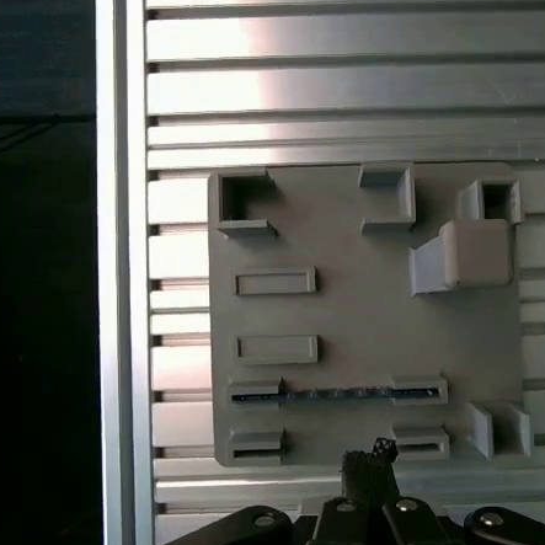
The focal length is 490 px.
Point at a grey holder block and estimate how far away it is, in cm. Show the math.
Pixel: (500, 423)
Edges: (470, 431), (530, 426)
Size in the image = √((530 − 470)² + (431 − 426)²) = 60 px
Real size ≈ 3.9 cm
Distance from the camera = focal length × real size ÷ size in the image = 490 × 3.9 ÷ 60 = 31.9 cm
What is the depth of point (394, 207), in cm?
34.4
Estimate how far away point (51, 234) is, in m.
1.19
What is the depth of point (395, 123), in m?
0.35
